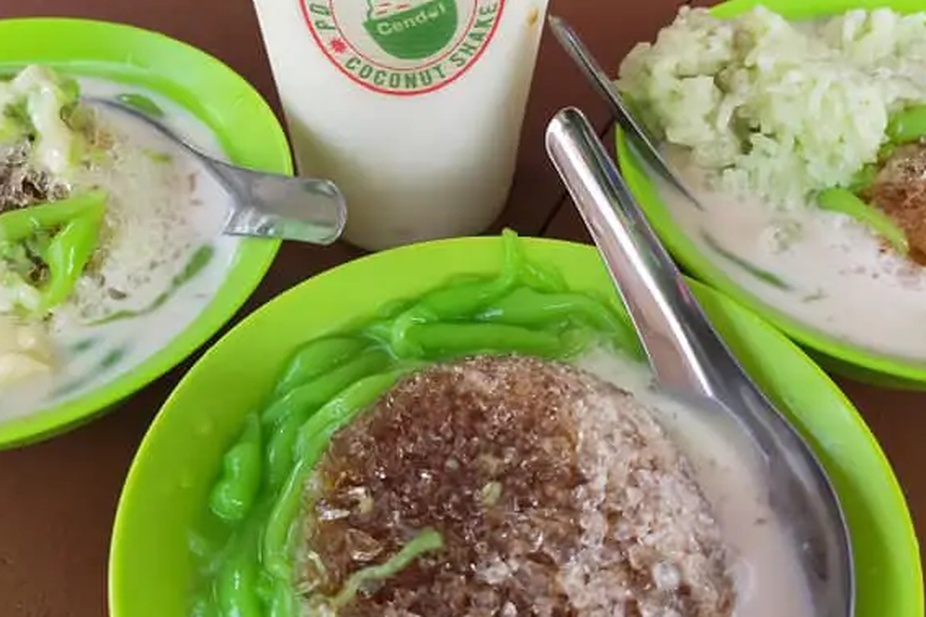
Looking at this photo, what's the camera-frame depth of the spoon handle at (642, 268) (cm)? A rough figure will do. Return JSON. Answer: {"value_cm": 32}
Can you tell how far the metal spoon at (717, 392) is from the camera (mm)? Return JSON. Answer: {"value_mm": 307}
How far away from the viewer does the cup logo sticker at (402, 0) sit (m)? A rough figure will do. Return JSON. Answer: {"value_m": 0.31}
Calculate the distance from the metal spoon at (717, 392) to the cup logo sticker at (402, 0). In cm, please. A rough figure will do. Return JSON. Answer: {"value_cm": 10}
